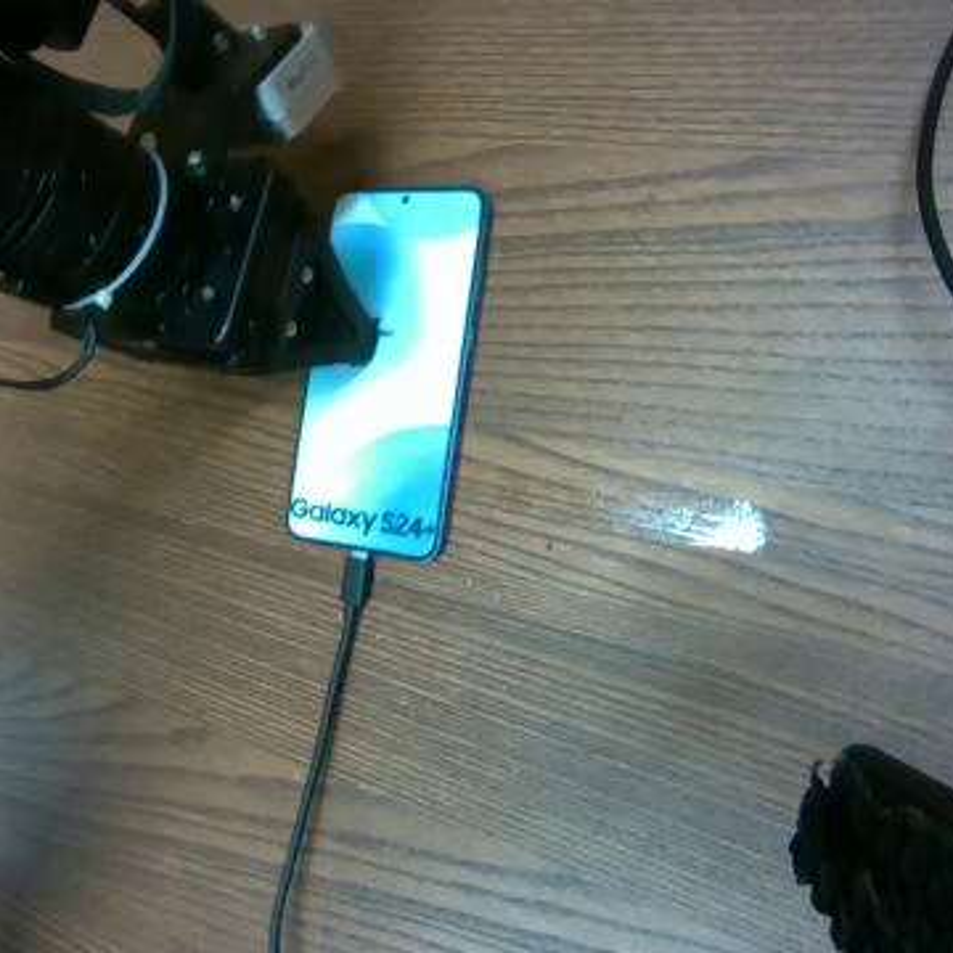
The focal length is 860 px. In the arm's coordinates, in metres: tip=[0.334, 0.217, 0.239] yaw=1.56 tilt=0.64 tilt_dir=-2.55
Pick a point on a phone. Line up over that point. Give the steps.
Phone: at (408, 234)
Where the gripper would land: (668, 617)
Gap right in the image ≈ -0.105 m
Gap up in the image ≈ 0.160 m
Image right, in the arm's axes = (cos(yaw), sin(yaw)) = (cos(1.56), sin(1.56)) = (0.011, 1.000)
Image up, in the arm's axes = (-sin(yaw), cos(yaw)) = (-1.000, 0.011)
Move = gap right · image right + gap up · image up = -0.105 · (0.011, 1.000) + 0.160 · (-1.000, 0.011) = (-0.161, -0.103) m
Goal = tip + move = (0.334, 0.217) + (-0.161, -0.103) = (0.173, 0.114) m
Length of the move = √((-0.161)² + (-0.103)²) = 0.191 m
Lined up before moving (within 0.02 m)? 0.191 ≥ 0.02, so no
